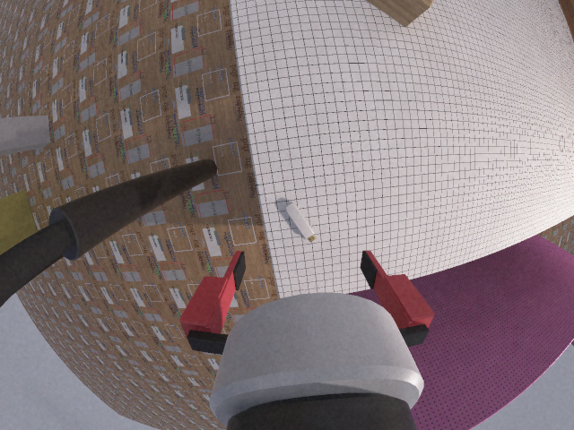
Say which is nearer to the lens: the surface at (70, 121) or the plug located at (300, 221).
plug located at (300, 221)
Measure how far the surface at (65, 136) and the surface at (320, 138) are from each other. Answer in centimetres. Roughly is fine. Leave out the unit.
159
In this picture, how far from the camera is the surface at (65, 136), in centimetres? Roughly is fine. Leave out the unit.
84
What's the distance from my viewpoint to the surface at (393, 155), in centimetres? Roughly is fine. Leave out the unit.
21
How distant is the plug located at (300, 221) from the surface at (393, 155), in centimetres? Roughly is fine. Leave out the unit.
12
